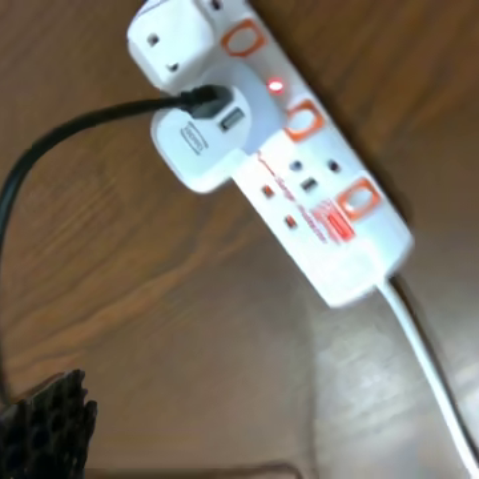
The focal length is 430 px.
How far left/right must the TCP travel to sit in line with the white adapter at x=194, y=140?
Approximately 1.8 inches left.
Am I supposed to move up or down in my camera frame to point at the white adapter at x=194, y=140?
Shift up.
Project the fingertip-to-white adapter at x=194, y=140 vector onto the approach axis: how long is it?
Around 5.7 inches to go.
